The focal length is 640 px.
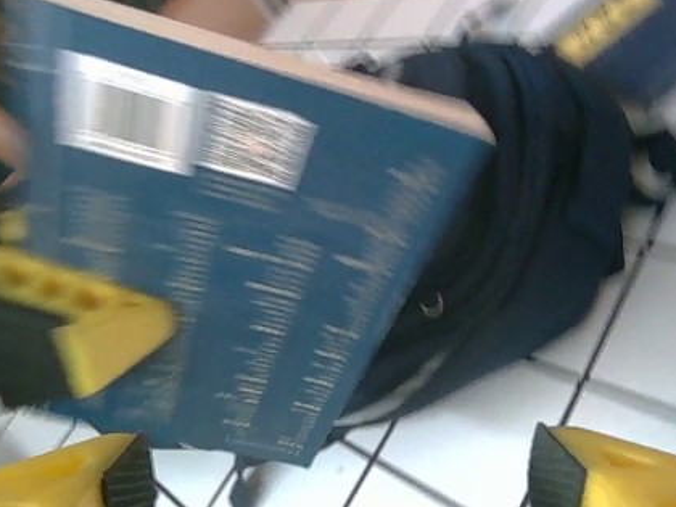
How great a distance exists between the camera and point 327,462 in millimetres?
434

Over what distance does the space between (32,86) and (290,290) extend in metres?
0.100

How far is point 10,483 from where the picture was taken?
7.5 cm

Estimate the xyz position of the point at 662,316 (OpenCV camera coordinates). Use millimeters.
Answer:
(193, 37, 382)

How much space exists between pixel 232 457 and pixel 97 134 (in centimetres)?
35.5

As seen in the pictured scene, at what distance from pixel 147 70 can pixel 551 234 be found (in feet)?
0.930

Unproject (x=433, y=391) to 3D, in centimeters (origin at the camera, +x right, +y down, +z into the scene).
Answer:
(5.9, 8.5, 39.5)

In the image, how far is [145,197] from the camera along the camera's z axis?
191 mm

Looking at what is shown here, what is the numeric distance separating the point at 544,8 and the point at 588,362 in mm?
379

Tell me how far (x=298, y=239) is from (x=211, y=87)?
2.22 inches

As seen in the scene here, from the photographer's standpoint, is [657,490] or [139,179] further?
[139,179]

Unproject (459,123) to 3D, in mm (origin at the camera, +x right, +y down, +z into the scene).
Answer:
(33, -36, 174)

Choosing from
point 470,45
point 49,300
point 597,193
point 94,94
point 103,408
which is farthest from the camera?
point 470,45

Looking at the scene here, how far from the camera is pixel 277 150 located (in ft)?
0.590

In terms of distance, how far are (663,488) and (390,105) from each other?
12.0 cm

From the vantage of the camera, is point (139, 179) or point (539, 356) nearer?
point (139, 179)

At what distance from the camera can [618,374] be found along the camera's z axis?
1.231ft

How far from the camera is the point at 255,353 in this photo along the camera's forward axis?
0.780 ft

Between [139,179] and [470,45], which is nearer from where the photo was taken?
[139,179]

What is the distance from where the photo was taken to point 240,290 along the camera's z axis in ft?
0.711

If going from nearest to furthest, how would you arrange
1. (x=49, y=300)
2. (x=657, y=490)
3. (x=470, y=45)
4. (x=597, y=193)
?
(x=657, y=490), (x=49, y=300), (x=597, y=193), (x=470, y=45)

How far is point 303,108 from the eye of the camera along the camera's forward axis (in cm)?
17.1

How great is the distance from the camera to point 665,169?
0.415 meters
